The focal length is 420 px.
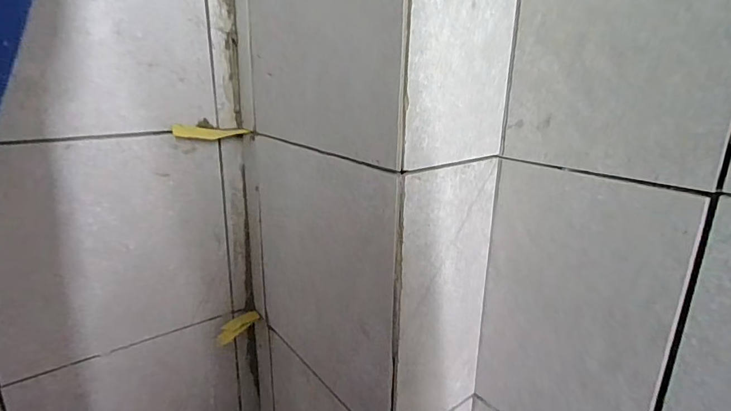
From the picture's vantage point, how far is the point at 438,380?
0.236m

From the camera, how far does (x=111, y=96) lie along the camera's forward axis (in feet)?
0.858

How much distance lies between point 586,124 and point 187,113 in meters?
0.244

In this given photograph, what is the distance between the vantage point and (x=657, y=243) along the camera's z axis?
0.559ft

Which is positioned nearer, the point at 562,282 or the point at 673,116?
the point at 673,116

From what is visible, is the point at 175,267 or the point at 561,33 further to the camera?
the point at 175,267

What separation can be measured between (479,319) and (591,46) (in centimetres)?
15.4

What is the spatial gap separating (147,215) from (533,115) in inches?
9.92

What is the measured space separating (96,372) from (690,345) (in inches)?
13.71

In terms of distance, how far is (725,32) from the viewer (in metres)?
0.144

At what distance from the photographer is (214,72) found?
0.295m

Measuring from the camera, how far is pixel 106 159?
269mm

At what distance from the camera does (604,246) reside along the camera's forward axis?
187 millimetres

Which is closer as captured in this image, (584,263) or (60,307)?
(584,263)

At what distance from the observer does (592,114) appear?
182mm

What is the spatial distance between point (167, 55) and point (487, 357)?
0.906 feet

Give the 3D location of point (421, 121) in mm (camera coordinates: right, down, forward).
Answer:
(24, -36, 180)

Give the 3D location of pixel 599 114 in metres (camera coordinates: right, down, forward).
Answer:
(0.099, -0.038, 0.180)

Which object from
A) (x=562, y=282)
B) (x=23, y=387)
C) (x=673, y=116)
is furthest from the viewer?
(x=23, y=387)

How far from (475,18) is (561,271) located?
12.4 cm

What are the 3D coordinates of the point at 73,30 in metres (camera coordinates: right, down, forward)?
(-0.167, -0.100, 0.243)

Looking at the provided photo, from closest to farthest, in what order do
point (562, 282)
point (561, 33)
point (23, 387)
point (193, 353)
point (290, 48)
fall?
point (561, 33), point (562, 282), point (290, 48), point (23, 387), point (193, 353)

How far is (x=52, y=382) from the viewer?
0.283 meters
